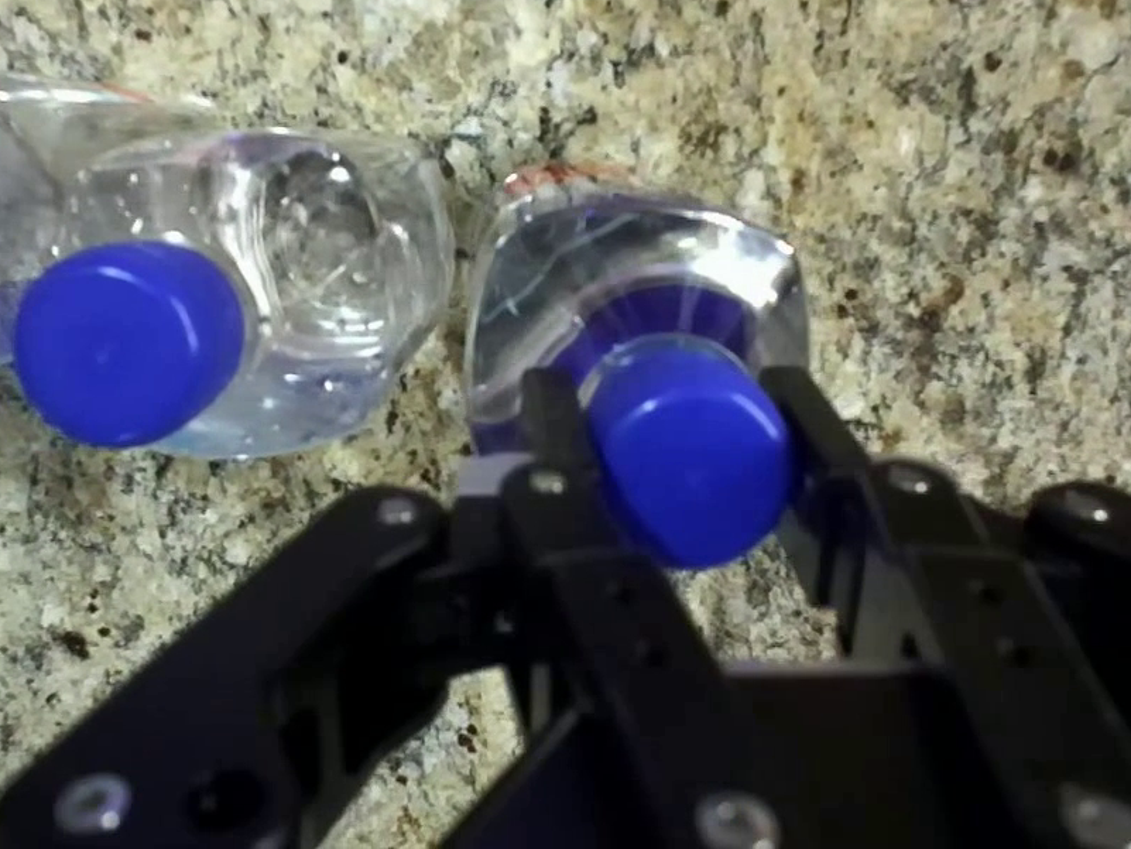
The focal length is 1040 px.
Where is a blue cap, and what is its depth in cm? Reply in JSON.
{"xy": [133, 307], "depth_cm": 14.7}
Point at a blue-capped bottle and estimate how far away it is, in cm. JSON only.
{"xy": [634, 288], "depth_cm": 18.0}
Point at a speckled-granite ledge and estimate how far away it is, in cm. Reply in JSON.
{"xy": [993, 48], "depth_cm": 30.0}
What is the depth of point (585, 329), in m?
0.180
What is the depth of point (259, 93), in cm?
32.0
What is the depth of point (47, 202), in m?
0.200
